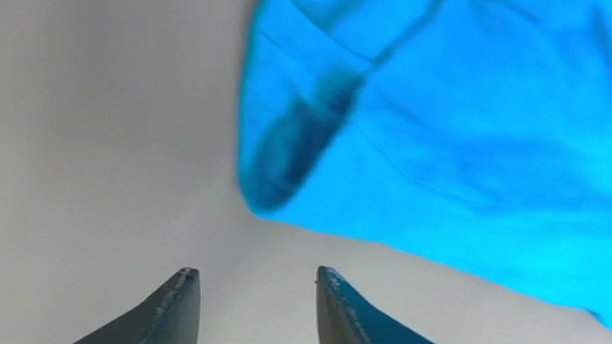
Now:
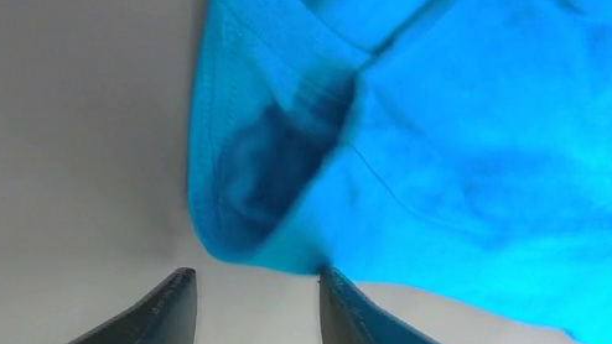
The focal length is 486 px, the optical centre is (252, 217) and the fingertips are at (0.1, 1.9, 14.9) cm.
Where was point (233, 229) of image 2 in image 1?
[271, 197]
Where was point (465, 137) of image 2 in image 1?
[456, 125]
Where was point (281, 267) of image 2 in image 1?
[313, 230]
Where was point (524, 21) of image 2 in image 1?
[498, 32]
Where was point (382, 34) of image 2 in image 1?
[380, 47]
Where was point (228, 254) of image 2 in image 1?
[269, 215]
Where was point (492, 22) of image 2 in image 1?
[470, 34]
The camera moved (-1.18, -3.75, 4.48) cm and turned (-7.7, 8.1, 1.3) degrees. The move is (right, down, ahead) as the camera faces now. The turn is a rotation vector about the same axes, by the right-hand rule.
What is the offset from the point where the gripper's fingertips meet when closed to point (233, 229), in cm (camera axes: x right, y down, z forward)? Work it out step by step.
In image 1: (271, 197)
Lens distortion: small
With the camera's turn undone = (271, 197) rotated by (7.7, -8.1, -1.3) degrees = (201, 131)
Parallax in y = 131 − 229 = -98 px
Pixels from centre = 131 − 217 = -86 px
Depth = (focal length × move down − pixels from centre × move ahead) ÷ parallax = (486 × (-3.75) − (-86) × 4.48) ÷ (-98) = (-1822.5 − (-385.28)) ÷ (-98) = -1437.22 ÷ (-98) = 14.7 cm
Right of the camera = (x − centre x) × depth ÷ focal length = (233 − 252) × 14.7 ÷ 486 = -0.6 cm
Down from the camera = (y − centre y) × depth ÷ focal length = (229 − 217) × 14.7 ÷ 486 = 0.4 cm
Offset = (right, down, depth) − fingertips = (-0.6, 0.4, 14.7) − (0.1, 1.9, 14.9) = (-0.7, -1.5, -0.2) cm
If I closed now, would that point be between the fingertips? maybe
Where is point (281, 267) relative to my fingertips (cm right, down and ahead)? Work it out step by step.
In image 1: (313, 230)
Lens distortion: small
With the camera's turn undone = (313, 230) rotated by (7.7, -8.1, -1.3) degrees = (244, 164)
Parallax in y = 164 − 267 = -103 px
Pixels from centre = 164 − 217 = -53 px
Depth = (focal length × move down − pixels from centre × move ahead) ÷ parallax = (486 × (-3.75) − (-53) × 4.48) ÷ (-103) = (-1822.5 − (-237.44)) ÷ (-103) = -1585.06 ÷ (-103) = 15.4 cm
Right of the camera = (x − centre x) × depth ÷ focal length = (281 − 252) × 15.4 ÷ 486 = 0.9 cm
Down from the camera = (y − centre y) × depth ÷ focal length = (267 − 217) × 15.4 ÷ 486 = 1.6 cm
Offset = (right, down, depth) − fingertips = (0.9, 1.6, 15.4) − (0.1, 1.9, 14.9) = (0.8, -0.3, 0.5) cm
If I closed now, would that point be between the fingertips? yes
